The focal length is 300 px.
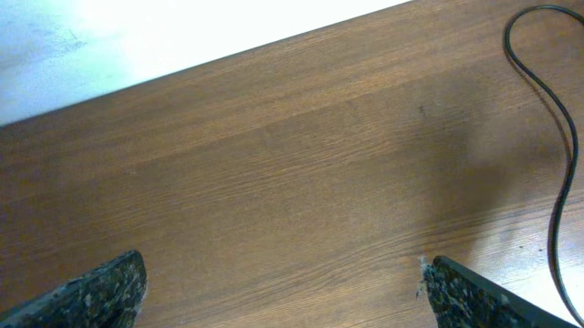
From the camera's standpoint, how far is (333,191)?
474mm

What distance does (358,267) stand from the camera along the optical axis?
0.446 metres

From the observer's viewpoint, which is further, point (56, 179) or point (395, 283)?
point (56, 179)

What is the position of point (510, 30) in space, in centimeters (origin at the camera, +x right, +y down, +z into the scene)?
(37.8, -23.2, 50.7)

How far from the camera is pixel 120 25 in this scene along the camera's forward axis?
1.370 feet

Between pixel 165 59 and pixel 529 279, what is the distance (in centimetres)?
66.6

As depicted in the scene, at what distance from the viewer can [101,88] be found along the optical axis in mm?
530

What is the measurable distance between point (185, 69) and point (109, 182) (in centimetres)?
24.0

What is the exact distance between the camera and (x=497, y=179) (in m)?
0.457

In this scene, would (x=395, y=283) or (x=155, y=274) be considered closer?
(x=395, y=283)

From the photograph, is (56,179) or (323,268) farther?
(56,179)

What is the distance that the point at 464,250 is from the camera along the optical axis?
1.440ft

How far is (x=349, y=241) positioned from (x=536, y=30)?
1.586 feet

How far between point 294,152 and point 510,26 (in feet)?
1.424

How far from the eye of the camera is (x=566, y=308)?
41.3 cm

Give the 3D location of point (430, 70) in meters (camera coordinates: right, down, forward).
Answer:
(0.235, -0.161, 0.503)

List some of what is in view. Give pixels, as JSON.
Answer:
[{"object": "cable", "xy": [574, 137]}]

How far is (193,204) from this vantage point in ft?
1.599
